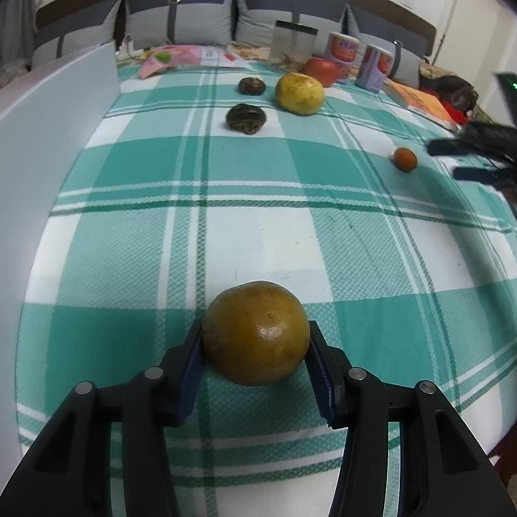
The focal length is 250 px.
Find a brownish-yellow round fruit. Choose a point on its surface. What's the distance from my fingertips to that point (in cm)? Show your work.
Where the fingertips would meet: at (253, 327), depth ~ 13.1 cm
Brownish-yellow round fruit: at (255, 329), depth ~ 8.7 cm
Ahead = object depth - fingertip depth = 8.7 - 13.1 = -4.4 cm
Right of the fingertips ~ 0.1 cm
Down from the fingertips ~ -1.1 cm
Straight-line distance = sqrt(ahead**2 + right**2 + down**2) = sqrt((-4.4)**2 + 0.1**2 + (-1.1)**2) = 4.5 cm
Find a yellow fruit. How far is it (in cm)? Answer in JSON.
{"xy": [300, 94], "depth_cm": 23.9}
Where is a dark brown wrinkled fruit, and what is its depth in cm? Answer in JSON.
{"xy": [247, 119], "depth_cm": 21.4}
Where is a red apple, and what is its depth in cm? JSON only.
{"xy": [324, 70], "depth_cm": 32.9}
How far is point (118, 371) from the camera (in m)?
0.108
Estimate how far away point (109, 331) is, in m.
0.118
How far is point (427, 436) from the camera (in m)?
0.042
